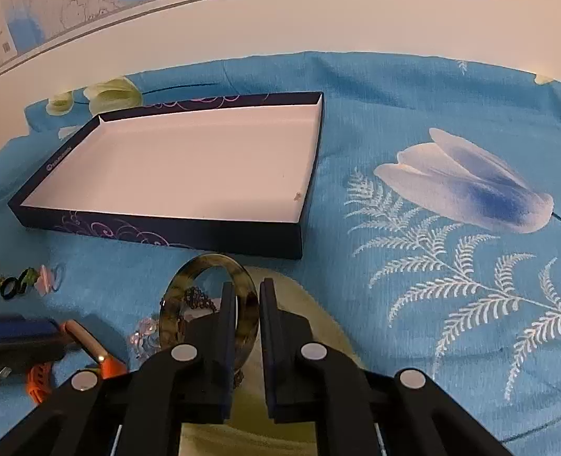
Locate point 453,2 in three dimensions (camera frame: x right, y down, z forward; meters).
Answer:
(0.219, -0.262, 0.273)

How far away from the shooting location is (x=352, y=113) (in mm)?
313

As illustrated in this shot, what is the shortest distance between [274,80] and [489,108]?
278 mm

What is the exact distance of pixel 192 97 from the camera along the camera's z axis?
406 mm

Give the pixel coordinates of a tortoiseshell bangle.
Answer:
(190,284)

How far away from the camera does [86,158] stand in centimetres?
33.4

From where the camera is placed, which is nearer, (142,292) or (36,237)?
(142,292)

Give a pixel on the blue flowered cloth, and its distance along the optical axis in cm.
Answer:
(452, 247), 19.0 cm

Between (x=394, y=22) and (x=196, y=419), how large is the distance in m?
0.417

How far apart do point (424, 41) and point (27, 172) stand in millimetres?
552

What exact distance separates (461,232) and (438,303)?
0.061 m

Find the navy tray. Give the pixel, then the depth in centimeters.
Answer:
[159,235], 21.1 centimeters

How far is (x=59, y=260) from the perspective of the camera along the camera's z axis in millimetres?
221

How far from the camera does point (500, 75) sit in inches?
12.08

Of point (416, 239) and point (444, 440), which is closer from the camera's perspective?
point (444, 440)

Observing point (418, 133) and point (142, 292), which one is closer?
point (142, 292)

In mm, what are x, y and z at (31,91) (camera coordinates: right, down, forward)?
(-505, -278, 465)

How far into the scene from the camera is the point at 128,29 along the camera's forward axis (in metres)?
0.367

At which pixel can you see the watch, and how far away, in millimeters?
[86, 346], 144 millimeters

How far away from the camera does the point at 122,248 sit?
0.734 feet

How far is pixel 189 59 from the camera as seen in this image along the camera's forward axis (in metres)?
0.396
